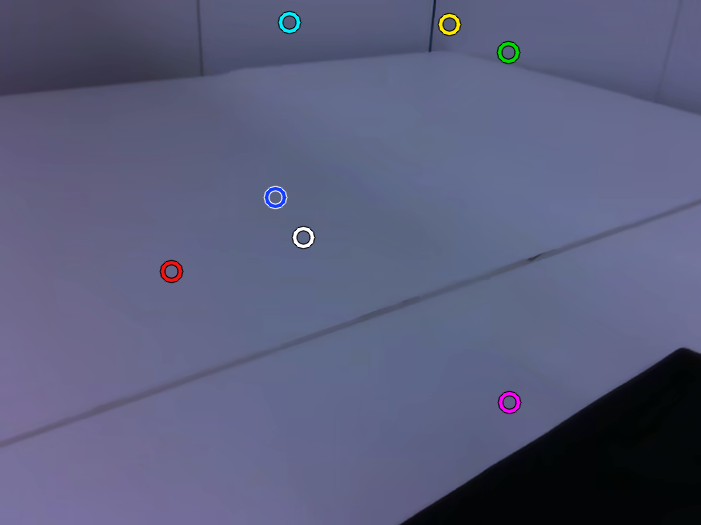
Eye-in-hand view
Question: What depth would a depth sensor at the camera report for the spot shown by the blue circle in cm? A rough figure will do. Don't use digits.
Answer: fifty-one centimetres

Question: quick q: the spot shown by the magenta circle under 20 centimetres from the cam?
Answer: no

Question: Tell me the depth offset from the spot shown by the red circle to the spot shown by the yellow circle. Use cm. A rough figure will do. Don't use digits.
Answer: sixty-six centimetres

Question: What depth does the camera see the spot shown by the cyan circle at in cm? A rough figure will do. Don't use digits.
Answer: ninety-five centimetres

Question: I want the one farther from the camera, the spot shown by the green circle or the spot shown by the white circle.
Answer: the spot shown by the green circle

